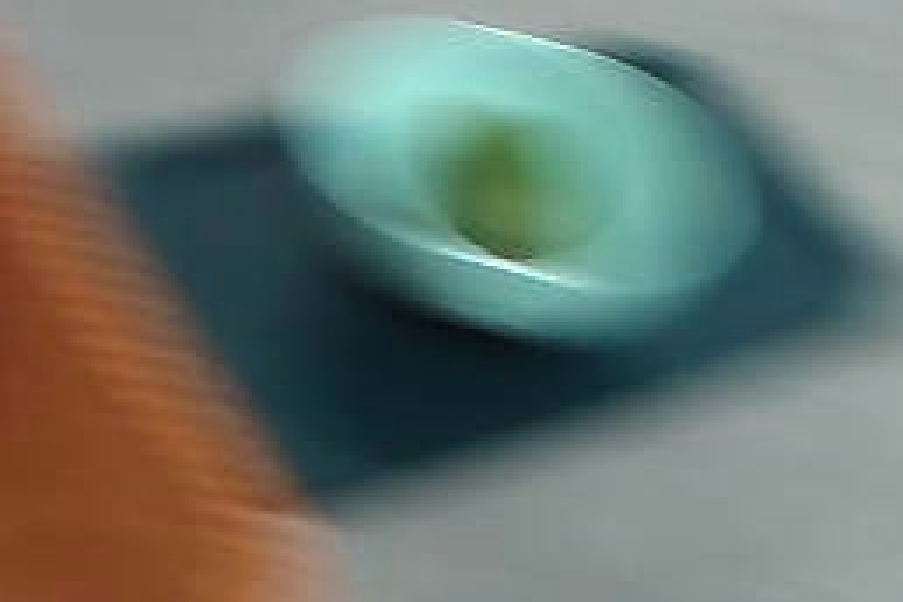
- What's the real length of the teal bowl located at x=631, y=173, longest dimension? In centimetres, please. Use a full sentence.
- In real life, the teal bowl located at x=631, y=173 is about 17.8 cm long.
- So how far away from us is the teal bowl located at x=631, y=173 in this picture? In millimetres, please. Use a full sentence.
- In this image, the depth of the teal bowl located at x=631, y=173 is roughly 545 mm.
